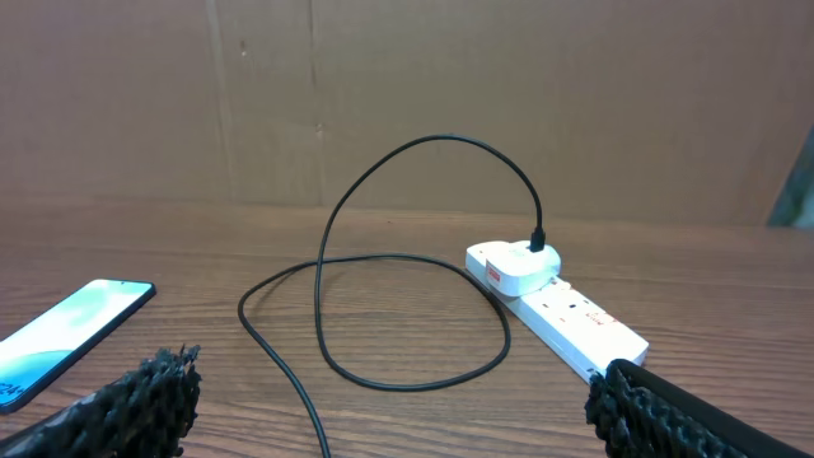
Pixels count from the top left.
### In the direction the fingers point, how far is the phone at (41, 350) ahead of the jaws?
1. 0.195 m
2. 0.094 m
1

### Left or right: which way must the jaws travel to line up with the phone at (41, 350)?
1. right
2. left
2

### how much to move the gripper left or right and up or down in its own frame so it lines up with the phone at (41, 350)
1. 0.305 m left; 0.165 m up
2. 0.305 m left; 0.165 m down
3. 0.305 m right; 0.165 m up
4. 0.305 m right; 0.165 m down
2

